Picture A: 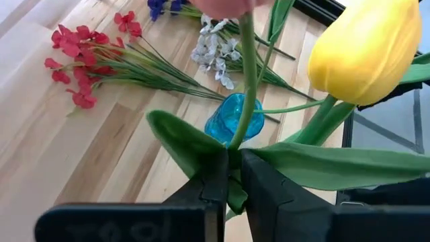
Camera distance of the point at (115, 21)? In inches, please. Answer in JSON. {"estimate_in": 14.4}
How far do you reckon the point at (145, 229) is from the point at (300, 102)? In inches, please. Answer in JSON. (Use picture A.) {"estimate_in": 17.3}
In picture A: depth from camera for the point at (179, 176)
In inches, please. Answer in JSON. {"estimate_in": 12.5}
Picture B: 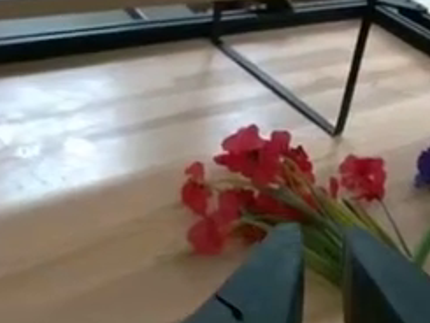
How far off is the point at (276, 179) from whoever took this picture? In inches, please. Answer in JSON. {"estimate_in": 14.7}
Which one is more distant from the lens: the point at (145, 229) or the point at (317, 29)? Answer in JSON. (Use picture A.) {"estimate": "point at (317, 29)"}
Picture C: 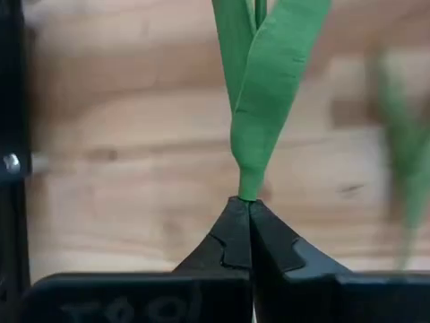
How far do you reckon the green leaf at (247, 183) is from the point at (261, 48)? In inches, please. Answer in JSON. {"estimate_in": 1.8}
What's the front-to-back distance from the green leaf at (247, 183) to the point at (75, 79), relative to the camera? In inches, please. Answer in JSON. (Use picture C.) {"estimate_in": 4.3}
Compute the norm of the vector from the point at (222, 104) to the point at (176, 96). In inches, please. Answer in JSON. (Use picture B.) {"estimate_in": 1.7}
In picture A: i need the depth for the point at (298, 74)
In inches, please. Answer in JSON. {"estimate_in": 17.9}
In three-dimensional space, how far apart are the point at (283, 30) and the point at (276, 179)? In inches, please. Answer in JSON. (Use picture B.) {"estimate_in": 14.2}
